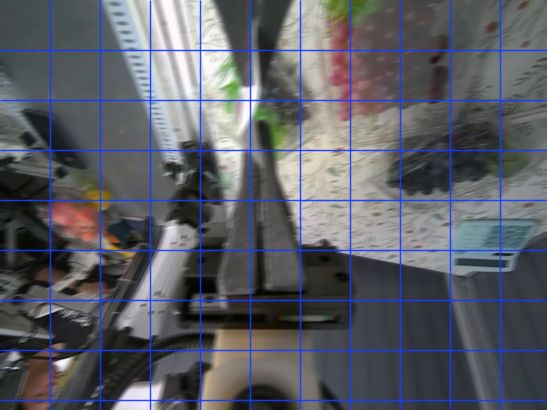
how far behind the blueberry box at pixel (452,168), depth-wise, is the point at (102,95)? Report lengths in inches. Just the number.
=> 2.3
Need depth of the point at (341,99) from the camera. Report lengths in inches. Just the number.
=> 13.4
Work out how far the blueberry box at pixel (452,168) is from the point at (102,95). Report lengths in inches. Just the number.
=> 24.6
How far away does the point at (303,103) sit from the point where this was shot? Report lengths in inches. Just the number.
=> 13.8
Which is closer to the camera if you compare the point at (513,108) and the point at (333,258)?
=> point at (333,258)
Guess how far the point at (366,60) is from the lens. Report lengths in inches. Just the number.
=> 10.7
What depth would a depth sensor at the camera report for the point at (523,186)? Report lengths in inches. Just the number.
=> 17.8
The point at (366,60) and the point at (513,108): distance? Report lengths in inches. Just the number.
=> 9.7
